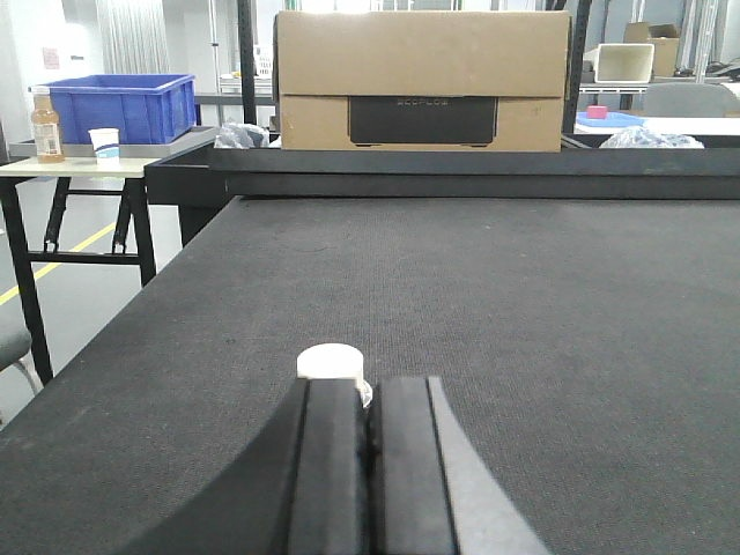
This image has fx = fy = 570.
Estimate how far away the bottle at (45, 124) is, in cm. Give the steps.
True size ≈ 17.4 cm
Edges: (40, 85), (50, 162)
Size in pixels = √((50 − 40)² + (162 − 85)²) = 78 px
Distance from the camera = focal length × true size ÷ size in pixels = 570 × 17.4 ÷ 78 = 127.2 cm
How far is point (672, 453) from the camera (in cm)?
34.5
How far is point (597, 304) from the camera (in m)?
0.549
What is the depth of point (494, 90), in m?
0.896
